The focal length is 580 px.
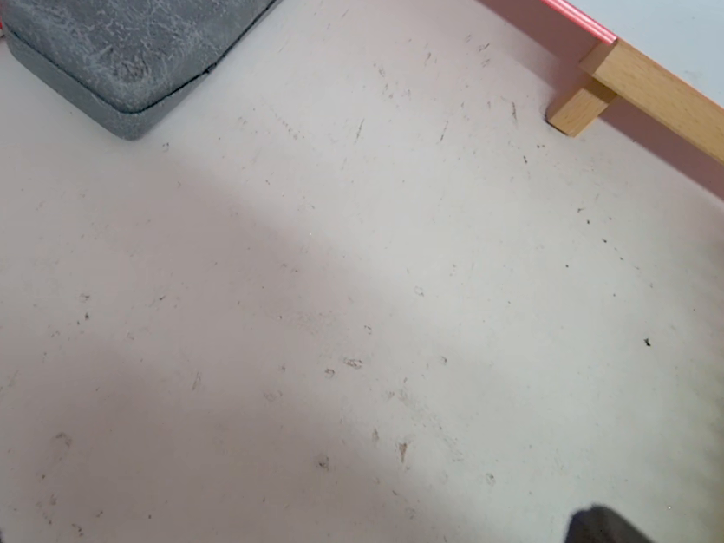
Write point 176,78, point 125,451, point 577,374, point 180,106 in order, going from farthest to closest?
point 577,374, point 180,106, point 176,78, point 125,451

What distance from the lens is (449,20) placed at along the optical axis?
0.35m

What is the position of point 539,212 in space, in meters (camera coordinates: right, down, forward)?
(0.091, -0.031, 0.322)

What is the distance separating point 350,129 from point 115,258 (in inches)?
5.10

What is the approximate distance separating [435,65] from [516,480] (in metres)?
0.20

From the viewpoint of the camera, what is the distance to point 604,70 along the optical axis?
308 millimetres

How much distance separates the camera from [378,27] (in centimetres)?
31.8

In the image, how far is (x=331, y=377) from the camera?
23.1 cm

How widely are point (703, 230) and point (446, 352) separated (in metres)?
0.22

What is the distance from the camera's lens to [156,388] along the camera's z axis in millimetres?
198

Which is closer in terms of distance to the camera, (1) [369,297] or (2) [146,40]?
(2) [146,40]

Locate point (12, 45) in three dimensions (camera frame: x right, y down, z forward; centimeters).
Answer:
(-13.5, -8.2, 20.1)

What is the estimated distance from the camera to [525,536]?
0.25 meters

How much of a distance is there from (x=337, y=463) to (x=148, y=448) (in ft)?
0.23

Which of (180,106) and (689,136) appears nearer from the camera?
(180,106)

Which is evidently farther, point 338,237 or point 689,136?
point 689,136

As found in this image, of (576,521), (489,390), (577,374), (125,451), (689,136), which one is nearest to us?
(576,521)

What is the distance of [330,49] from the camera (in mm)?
295

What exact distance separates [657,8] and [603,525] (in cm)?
29.6

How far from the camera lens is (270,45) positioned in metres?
0.28

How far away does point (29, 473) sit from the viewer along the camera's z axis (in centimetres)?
17.1

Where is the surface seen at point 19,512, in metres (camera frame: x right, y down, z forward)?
(-0.102, 0.066, 0.167)

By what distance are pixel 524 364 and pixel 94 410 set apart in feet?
0.60
